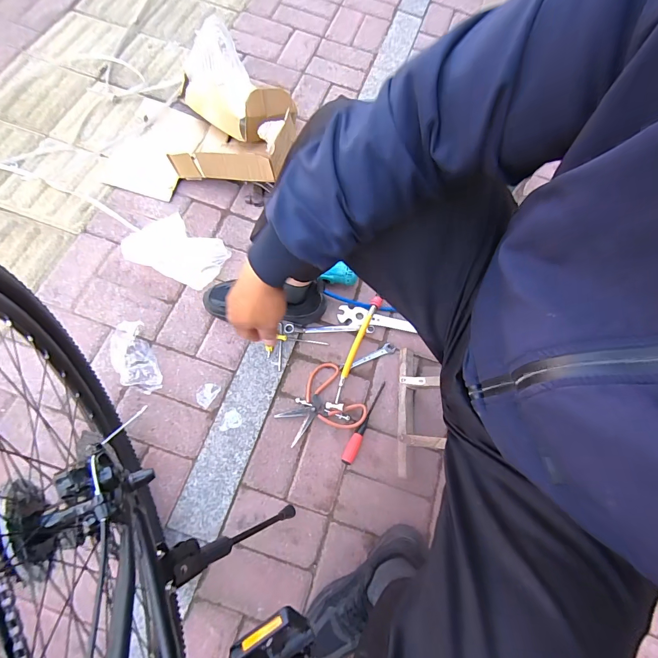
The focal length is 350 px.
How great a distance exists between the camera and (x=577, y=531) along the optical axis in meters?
0.335

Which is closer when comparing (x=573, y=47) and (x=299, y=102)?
(x=573, y=47)

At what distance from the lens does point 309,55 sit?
1.149 m

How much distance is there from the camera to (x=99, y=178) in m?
0.881

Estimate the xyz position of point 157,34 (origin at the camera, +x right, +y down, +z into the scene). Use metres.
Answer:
(-0.514, -0.881, 1.047)

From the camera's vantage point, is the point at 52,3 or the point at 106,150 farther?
the point at 52,3

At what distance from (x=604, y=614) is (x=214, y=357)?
716mm

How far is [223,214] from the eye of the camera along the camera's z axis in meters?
0.921

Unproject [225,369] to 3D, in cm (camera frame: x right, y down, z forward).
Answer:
(-23.1, 9.2, 78.3)

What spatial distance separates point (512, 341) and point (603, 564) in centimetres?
25.3

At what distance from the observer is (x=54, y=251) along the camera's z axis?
0.806 m

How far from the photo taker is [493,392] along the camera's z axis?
0.328 meters

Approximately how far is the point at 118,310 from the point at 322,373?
481 mm

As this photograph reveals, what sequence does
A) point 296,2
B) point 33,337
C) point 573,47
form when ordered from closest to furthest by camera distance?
point 573,47 < point 33,337 < point 296,2

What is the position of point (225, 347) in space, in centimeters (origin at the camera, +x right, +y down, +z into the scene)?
(-23.7, 4.2, 80.0)

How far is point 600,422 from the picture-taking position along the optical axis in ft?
0.589

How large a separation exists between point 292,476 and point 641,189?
0.711 metres

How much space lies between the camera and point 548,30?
0.721ft

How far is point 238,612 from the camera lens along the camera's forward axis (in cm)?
64.0

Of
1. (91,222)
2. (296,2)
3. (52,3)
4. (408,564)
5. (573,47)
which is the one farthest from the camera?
(296,2)

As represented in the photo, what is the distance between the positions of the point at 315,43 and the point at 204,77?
1.598 feet

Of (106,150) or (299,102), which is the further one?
(299,102)

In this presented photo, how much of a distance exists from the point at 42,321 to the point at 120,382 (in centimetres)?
26.0
